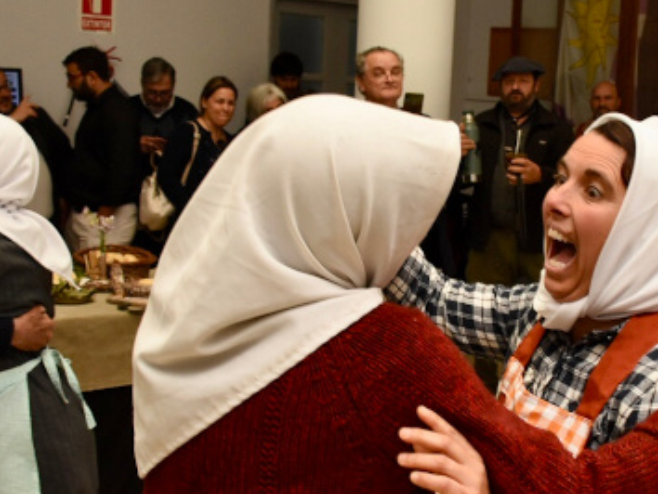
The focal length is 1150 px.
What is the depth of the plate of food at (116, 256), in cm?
462.5
